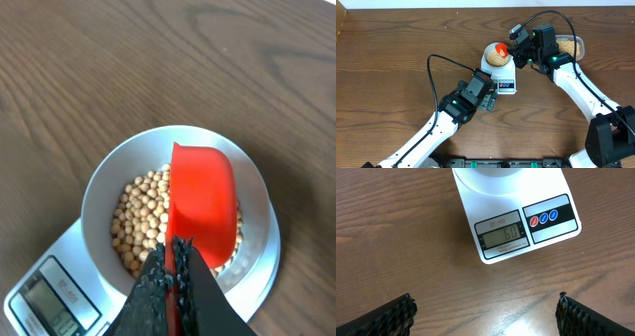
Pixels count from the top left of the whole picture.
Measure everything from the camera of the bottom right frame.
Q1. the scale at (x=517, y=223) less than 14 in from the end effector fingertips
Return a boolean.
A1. true

